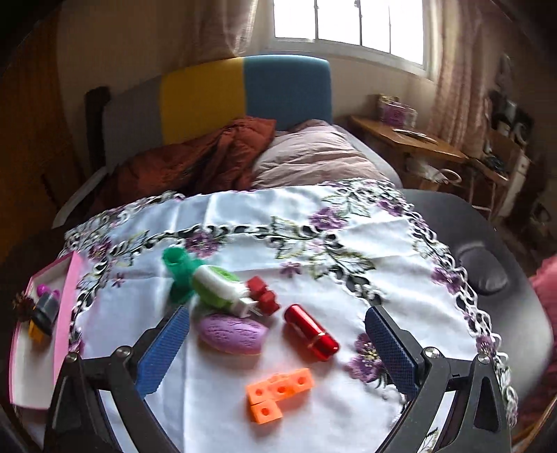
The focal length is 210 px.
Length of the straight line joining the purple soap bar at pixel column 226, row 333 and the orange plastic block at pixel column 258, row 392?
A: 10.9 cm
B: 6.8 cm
B
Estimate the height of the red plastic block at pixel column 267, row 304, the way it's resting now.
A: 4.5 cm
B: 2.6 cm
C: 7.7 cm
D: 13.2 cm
B
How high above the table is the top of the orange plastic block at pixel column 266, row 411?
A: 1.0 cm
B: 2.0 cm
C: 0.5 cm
B
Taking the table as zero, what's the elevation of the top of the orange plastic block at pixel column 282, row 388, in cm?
2.1 cm
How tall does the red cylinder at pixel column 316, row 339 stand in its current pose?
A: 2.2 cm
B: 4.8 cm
A
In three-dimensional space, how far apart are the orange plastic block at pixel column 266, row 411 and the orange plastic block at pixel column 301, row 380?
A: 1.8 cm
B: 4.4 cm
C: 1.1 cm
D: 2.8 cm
B
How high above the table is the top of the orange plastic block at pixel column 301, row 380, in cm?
2.1 cm
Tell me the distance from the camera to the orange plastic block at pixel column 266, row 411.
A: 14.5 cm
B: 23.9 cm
A
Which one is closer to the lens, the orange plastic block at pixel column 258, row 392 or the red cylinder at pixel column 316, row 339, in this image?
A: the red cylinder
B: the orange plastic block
B
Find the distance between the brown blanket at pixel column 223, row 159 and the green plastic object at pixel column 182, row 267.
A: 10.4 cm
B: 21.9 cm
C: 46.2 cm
C
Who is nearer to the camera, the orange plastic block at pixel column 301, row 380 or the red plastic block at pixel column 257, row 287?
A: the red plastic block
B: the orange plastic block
B
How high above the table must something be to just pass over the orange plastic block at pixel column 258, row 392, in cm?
2.0 cm
